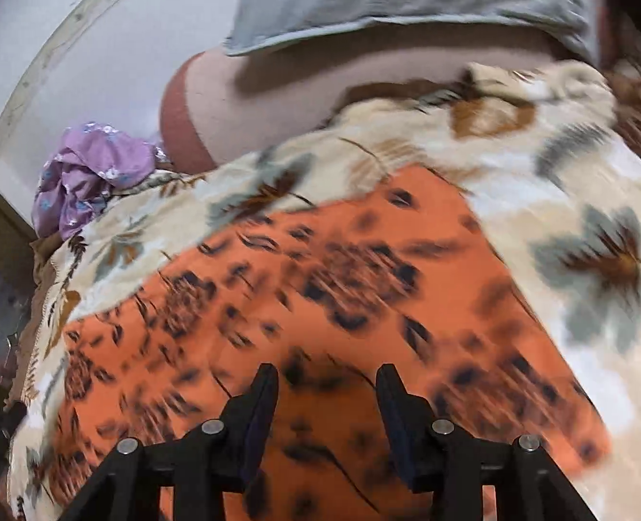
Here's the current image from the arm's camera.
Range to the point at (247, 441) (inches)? That's 2.6 in.
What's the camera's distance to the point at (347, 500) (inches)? Somewhere near 4.5 in.
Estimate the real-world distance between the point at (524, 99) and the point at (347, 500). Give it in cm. 48.5 cm or so.
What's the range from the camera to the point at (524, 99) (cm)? I'd say 29.9 cm.
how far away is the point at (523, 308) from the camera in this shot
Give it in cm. That's 13.6 cm.
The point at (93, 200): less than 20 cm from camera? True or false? False.
